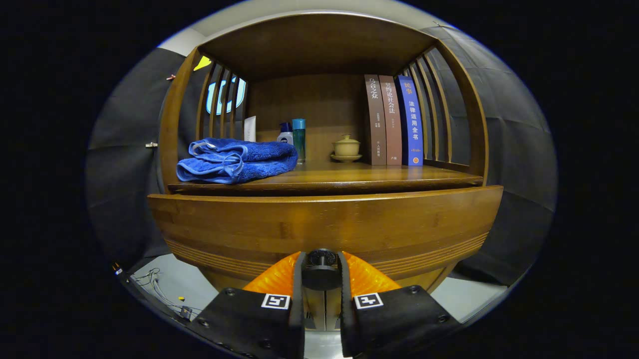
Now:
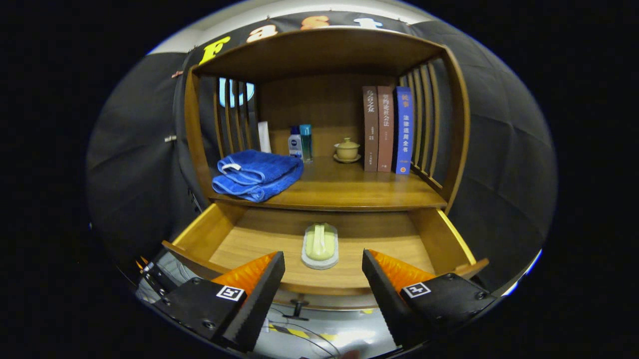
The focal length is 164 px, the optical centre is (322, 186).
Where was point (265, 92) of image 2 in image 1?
[257, 91]
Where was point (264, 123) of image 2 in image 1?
[252, 119]
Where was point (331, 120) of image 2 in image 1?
[327, 119]
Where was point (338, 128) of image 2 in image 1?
[334, 128]
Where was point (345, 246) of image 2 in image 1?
hidden
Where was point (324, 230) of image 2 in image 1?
hidden
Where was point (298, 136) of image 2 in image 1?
[290, 133]
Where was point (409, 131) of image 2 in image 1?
[417, 119]
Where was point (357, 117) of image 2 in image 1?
[355, 116]
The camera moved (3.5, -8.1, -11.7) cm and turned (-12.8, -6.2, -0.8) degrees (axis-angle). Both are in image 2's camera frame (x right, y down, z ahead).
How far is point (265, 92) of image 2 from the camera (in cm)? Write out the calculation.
Match in image 1: (257, 91)
Lens distortion: too large to triangulate
Depth by eye ~ 49.8 cm
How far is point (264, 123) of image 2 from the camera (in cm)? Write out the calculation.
Match in image 1: (252, 119)
Lens distortion: too large to triangulate
Depth by eye ~ 49.2 cm
